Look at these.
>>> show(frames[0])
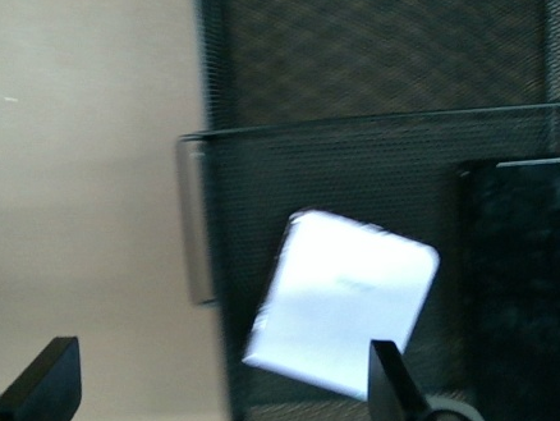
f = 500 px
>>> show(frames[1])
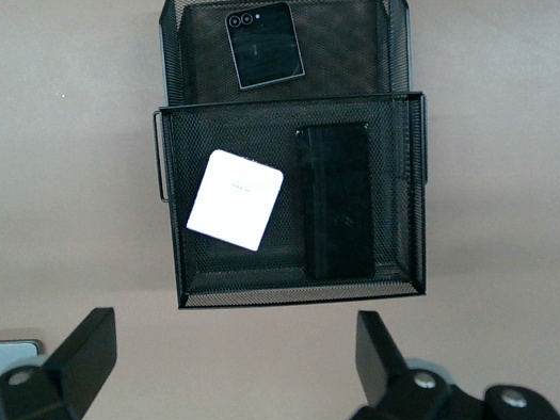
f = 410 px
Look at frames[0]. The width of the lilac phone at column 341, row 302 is 75 mm.
